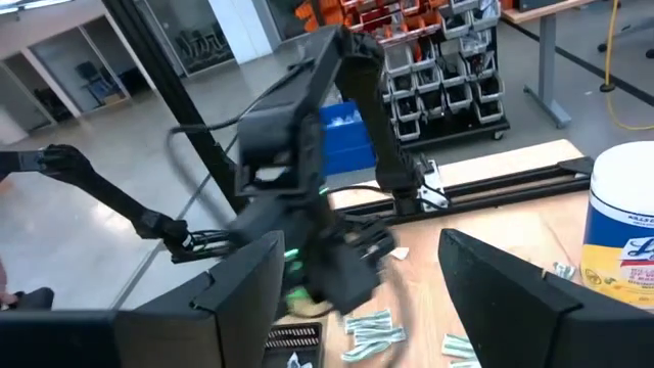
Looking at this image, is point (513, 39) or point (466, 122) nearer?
point (466, 122)

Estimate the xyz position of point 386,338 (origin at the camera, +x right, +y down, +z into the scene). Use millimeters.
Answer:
(93, 246, 533)

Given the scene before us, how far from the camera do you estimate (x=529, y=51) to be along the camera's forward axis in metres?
3.057

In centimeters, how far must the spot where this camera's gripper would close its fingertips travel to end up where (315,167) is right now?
19.6

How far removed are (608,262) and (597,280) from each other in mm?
49

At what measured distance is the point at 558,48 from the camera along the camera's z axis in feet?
9.696

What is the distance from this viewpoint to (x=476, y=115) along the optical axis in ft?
7.093

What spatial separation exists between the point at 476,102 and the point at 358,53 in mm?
1930

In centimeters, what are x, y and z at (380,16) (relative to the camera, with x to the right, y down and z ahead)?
(32.0, -104.4, 204.5)

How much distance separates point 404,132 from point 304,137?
2066 millimetres

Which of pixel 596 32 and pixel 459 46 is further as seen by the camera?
pixel 596 32

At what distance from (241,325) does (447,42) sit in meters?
2.268

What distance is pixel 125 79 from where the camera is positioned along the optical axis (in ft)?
18.057

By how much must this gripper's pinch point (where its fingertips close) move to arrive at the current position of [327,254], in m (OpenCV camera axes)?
(-0.012, 0.051, 0.230)

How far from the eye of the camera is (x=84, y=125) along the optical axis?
17.164ft

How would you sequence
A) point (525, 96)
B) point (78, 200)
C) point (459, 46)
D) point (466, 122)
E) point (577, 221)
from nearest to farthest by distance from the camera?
point (577, 221)
point (459, 46)
point (466, 122)
point (525, 96)
point (78, 200)

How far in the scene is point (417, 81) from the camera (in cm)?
212.4

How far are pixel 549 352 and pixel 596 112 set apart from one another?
8.709ft

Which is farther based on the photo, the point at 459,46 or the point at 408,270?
the point at 459,46

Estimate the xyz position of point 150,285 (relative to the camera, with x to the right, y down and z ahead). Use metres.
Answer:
(-1.133, 0.635, 2.103)

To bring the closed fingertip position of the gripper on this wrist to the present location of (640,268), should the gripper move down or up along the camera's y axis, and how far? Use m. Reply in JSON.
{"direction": "down", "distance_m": 0.083}

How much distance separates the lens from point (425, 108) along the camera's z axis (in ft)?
7.261

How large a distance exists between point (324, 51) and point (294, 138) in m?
0.150

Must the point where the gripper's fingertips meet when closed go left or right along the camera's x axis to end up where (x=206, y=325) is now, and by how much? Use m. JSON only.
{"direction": "left", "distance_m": 0.031}

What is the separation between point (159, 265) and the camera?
2.243 m

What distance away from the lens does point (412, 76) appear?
2112 millimetres

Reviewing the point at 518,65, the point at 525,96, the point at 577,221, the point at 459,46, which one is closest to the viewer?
the point at 577,221
